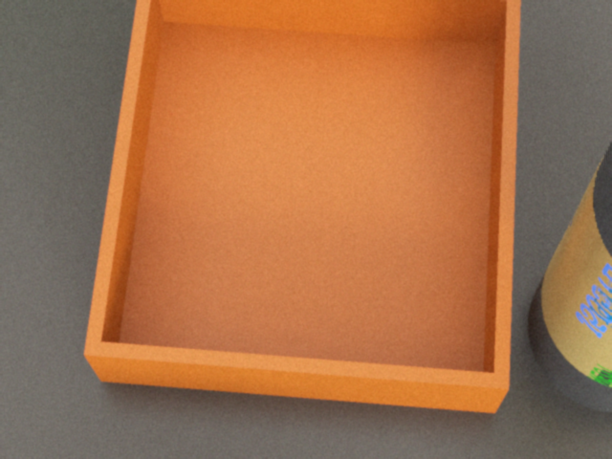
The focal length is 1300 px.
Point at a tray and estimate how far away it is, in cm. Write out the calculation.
Position in the image: (314, 202)
Endpoints: (108, 194), (513, 206)
Size in the image = sqrt((513 - 108)^2 + (206 - 194)^2) = 405 px
Actual size: about 17.5 cm
Distance from the camera = focal length * actual size / size in the image = 1300 * 17.5 / 405 = 56.2 cm
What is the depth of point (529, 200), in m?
0.606
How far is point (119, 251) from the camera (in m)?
0.564
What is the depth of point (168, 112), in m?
0.621
